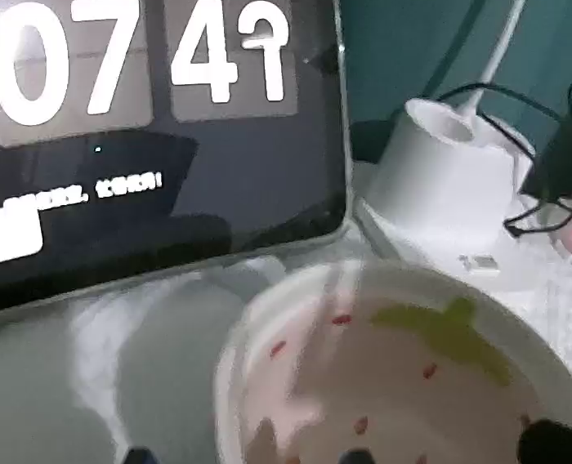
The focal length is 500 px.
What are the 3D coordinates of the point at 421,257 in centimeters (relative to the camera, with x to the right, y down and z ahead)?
(7.1, 1.2, 25.8)

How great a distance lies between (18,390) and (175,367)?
59 mm

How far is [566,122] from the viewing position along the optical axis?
0.339 m

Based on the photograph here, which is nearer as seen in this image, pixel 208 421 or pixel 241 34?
pixel 208 421

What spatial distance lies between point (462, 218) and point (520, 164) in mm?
49

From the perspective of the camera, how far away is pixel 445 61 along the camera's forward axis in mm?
277

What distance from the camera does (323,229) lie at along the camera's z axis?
0.238 m

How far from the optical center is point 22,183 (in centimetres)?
15.9

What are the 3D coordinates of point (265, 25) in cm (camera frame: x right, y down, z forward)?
(-0.7, -9.0, 20.5)

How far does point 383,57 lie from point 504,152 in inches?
3.50

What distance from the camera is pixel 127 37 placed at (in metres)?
0.174

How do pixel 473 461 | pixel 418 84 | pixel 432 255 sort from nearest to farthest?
pixel 473 461 < pixel 432 255 < pixel 418 84

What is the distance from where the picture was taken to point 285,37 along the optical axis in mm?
212

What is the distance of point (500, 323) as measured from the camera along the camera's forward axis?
0.531ft

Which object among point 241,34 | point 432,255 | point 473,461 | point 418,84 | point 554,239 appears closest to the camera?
point 473,461

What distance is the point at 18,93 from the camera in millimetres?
154

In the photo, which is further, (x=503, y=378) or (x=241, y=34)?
(x=241, y=34)

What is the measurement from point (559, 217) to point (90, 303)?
0.325m

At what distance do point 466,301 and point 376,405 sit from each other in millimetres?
50

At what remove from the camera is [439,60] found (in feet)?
0.910

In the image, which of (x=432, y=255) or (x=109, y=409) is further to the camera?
(x=432, y=255)

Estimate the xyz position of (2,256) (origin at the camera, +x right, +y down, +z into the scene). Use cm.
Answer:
(-9.9, 0.5, 15.7)

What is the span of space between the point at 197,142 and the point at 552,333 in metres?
0.214
